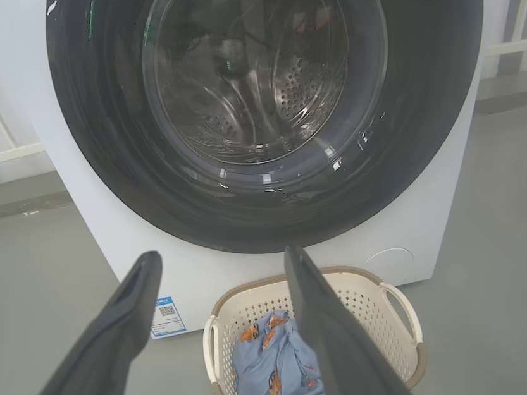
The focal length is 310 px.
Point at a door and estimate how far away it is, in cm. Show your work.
Location: (99, 145)
Edge pixels: (64, 116), (457, 116)
Size in pixels = 457 - 64 = 393 px
Actual size: about 46.2 cm
Depth = focal length * actual size / size in pixels = 310 * 46.2 / 393 = 36.4 cm
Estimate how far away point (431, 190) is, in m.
0.50
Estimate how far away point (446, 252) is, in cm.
67.9
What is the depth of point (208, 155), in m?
0.44
